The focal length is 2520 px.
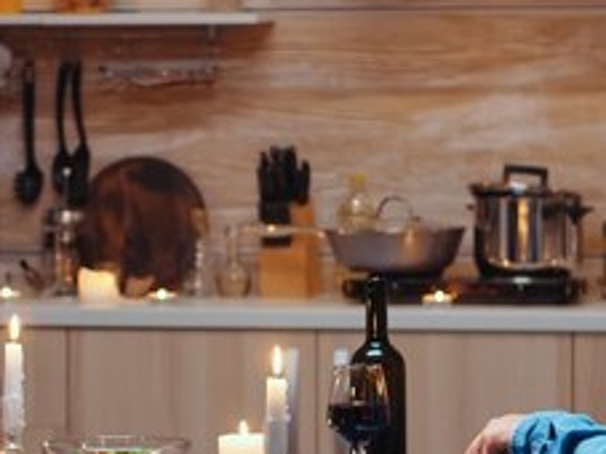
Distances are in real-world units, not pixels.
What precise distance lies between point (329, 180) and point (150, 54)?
547mm

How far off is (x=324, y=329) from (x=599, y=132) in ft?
3.17

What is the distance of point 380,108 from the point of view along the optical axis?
6.22 metres

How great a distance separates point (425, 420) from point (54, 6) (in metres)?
1.50

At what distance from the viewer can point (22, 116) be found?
630 centimetres

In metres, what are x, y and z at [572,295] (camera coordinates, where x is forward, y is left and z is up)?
(5.76, -0.61, -0.15)

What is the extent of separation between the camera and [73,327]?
5.70 meters

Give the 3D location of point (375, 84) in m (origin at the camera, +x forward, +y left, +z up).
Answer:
(6.21, -0.18, 0.35)

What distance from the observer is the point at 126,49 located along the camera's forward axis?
628cm

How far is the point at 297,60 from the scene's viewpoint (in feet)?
20.4

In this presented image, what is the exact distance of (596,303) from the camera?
5848 mm

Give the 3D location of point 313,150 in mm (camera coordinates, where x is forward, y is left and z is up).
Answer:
(6228, -26, 188)

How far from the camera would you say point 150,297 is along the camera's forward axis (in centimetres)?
594

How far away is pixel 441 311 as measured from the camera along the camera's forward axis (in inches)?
219

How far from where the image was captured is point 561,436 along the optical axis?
295 cm

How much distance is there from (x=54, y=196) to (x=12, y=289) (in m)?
0.33

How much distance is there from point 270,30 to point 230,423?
3.64 feet

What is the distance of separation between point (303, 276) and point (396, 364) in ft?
8.52
